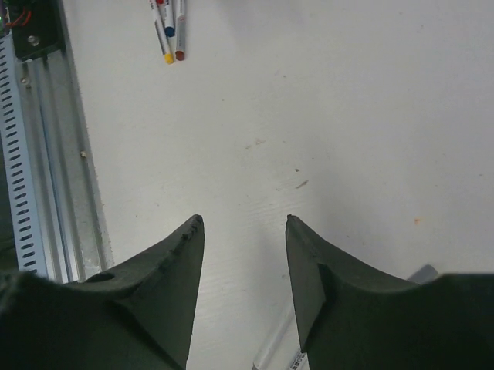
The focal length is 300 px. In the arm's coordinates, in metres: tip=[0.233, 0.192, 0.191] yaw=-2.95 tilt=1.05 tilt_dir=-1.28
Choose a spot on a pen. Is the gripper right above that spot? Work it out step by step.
Pen: at (164, 42)
Where the gripper would land: (274, 230)
Error right in the picture ≈ -0.132 m
Error up in the picture ≈ 0.227 m
Picture right, in the arm's axes = (cos(yaw), sin(yaw)) = (cos(-2.95), sin(-2.95)) = (-0.982, -0.190)
Picture up, in the arm's axes = (-sin(yaw), cos(yaw)) = (0.190, -0.982)
Move = error right · picture right + error up · picture up = -0.132 · (-0.982, -0.190) + 0.227 · (0.190, -0.982) = (0.173, -0.198) m
Goal = tip + move = (0.233, 0.192) + (0.173, -0.198) = (0.406, -0.006) m
Length of the move = √(0.173² + (-0.198)²) = 0.263 m
Lined up (within 0.02 m)? 0.263 ≥ 0.02, so no
